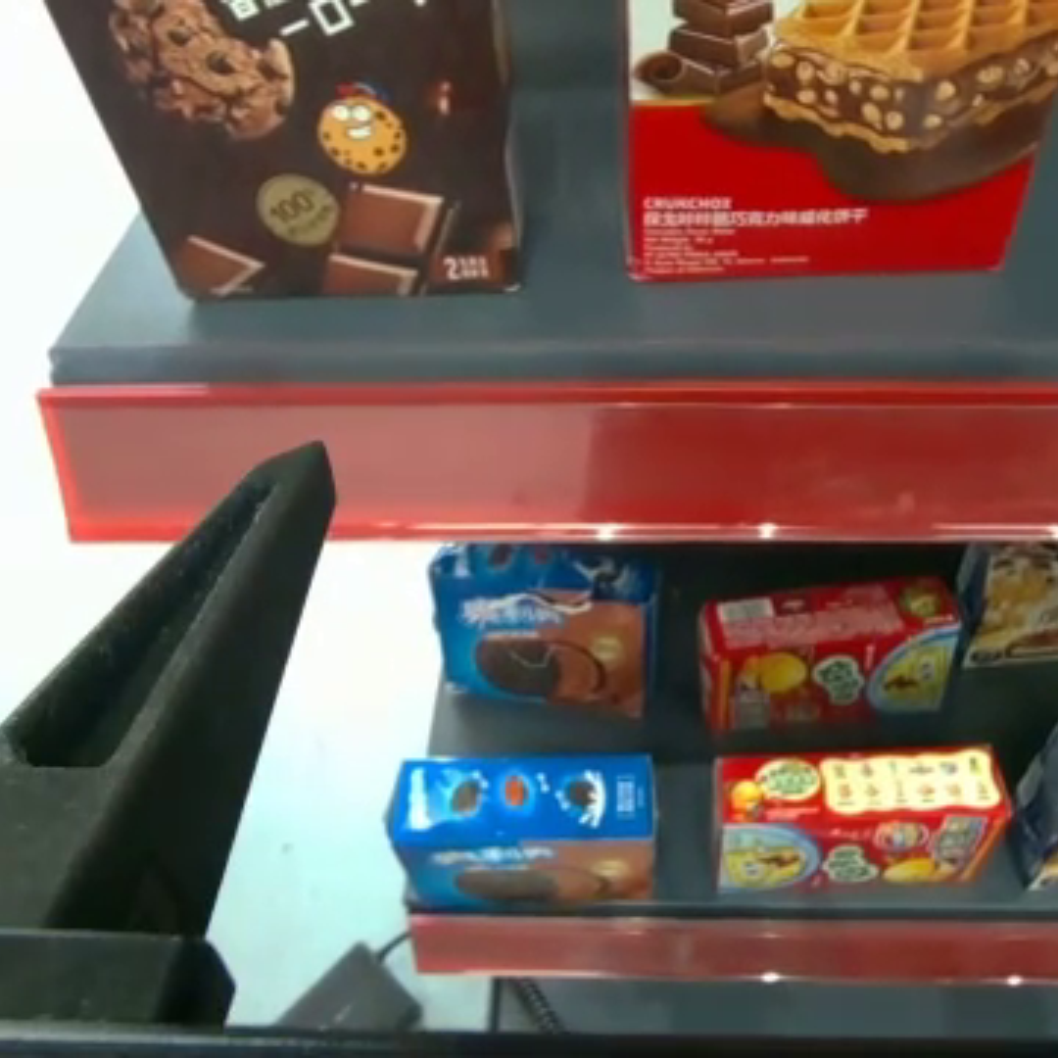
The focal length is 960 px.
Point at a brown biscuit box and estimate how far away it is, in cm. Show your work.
Position in the image: (307, 116)
Edges: (116, 149), (506, 149)
Size in the image = 506 − 116 = 390 px
Physical size ≈ 8.8 cm
Distance = focal length × physical size / size in the image = 960 × 8.8 / 390 = 21.7 cm
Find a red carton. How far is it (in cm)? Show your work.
Position in the image: (841, 821)
Edges: (721, 825), (1009, 813)
Size in the image = √((1009 − 721)² + (825 − 813)²) = 288 px
Physical size ≈ 14.5 cm
Distance = focal length × physical size / size in the image = 960 × 14.5 / 288 = 48.3 cm
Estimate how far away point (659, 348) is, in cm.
22.8
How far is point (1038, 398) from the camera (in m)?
0.221
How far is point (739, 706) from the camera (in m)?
0.580
